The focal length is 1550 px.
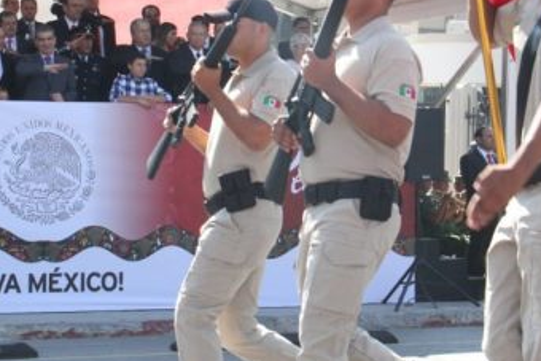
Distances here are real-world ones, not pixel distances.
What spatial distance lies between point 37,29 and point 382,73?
361 inches

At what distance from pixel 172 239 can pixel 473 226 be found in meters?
9.35

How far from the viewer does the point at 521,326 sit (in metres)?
5.24

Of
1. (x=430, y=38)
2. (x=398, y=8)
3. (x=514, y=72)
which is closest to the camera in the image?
(x=514, y=72)

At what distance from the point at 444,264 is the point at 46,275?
395cm

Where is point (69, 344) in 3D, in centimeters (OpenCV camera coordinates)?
(-162, 132, 1253)

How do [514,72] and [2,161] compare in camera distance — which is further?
[2,161]

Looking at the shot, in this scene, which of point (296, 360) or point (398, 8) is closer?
point (296, 360)

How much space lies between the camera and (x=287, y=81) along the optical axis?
6790mm

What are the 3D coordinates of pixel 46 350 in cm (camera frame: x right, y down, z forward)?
(-172, 131, 1198)

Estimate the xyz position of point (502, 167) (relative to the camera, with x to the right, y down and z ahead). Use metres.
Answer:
(0.71, -0.04, 4.74)

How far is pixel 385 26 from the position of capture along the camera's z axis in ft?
20.2

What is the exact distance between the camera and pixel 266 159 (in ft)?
22.5

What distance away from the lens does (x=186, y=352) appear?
6763 mm

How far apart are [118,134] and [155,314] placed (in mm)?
1630

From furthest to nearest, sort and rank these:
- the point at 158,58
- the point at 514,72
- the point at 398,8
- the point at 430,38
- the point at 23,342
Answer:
1. the point at 430,38
2. the point at 398,8
3. the point at 158,58
4. the point at 23,342
5. the point at 514,72

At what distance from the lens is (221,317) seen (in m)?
6.95

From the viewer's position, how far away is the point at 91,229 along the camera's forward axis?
13.7 meters

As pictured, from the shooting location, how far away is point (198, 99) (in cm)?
764

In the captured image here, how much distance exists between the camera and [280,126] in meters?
6.10

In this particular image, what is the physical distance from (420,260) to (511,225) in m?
9.64

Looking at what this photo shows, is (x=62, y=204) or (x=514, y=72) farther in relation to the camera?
(x=62, y=204)

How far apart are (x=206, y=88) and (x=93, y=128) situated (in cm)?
725
